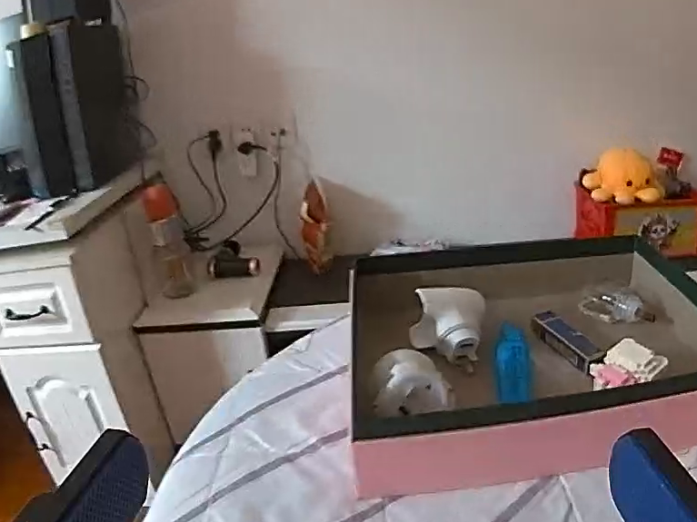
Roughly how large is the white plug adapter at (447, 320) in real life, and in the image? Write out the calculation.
Real span ≈ 5.2 cm
Edges: (442, 355), (452, 287)
Span in pixels = √((452 − 442)² + (355 − 287)²) = 69 px
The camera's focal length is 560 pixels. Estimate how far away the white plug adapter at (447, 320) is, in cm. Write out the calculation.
Distance from the camera = focal length × real span / span in pixels = 560 × 5.2 / 69 = 42.2 cm
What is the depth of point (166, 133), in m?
1.341
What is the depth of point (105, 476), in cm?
8.8
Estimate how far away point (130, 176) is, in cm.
119.6
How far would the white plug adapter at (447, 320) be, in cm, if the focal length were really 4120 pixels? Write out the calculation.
Distance from the camera = focal length × real span / span in pixels = 4120 × 5.2 / 69 = 310.5 cm
